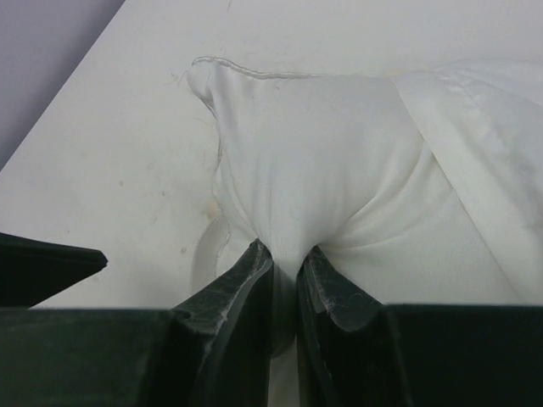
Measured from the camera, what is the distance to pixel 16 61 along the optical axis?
540mm

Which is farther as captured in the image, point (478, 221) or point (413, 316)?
point (478, 221)

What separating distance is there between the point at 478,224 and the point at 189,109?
0.357 metres

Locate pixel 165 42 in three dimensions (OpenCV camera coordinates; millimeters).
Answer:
(-144, -221, 512)

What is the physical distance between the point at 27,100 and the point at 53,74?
0.184 ft

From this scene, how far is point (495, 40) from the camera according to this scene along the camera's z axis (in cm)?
33.3

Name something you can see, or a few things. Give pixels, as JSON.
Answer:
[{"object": "pillow", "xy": [309, 162]}]

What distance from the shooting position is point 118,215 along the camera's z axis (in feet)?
1.519

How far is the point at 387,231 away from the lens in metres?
0.197

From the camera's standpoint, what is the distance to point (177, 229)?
16.56 inches

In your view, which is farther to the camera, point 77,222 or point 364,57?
point 77,222

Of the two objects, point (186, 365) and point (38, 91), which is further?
point (38, 91)

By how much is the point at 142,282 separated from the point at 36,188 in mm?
251

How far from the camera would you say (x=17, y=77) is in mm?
550

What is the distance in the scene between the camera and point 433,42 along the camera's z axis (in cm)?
35.8

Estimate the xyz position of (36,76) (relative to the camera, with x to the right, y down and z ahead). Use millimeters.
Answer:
(-353, -191, 567)

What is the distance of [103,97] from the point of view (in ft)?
1.754

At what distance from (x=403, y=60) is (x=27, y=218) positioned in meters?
0.531
